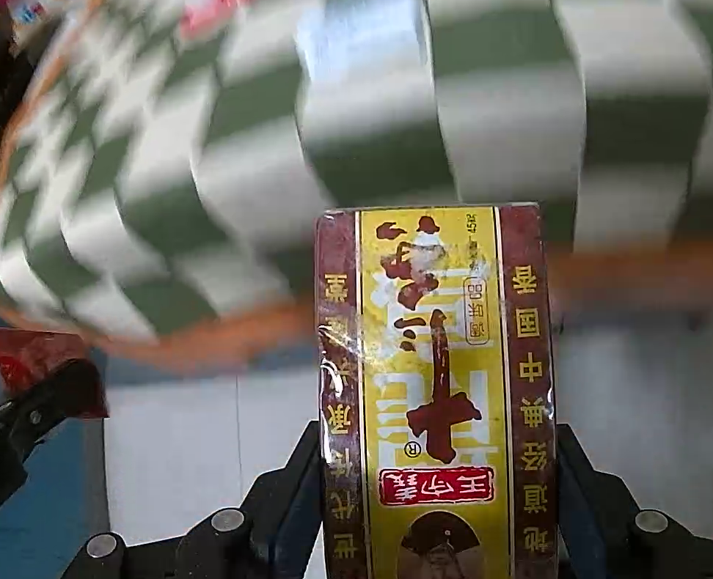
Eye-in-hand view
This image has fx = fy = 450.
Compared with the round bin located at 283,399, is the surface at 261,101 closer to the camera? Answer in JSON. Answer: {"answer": null}
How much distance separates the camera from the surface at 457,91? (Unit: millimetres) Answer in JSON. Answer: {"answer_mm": 207}
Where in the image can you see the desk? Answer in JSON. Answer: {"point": [515, 75]}
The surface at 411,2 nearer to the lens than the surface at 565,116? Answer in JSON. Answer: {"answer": false}
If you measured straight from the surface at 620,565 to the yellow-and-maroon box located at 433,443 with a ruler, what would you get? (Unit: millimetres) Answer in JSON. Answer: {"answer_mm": 51}
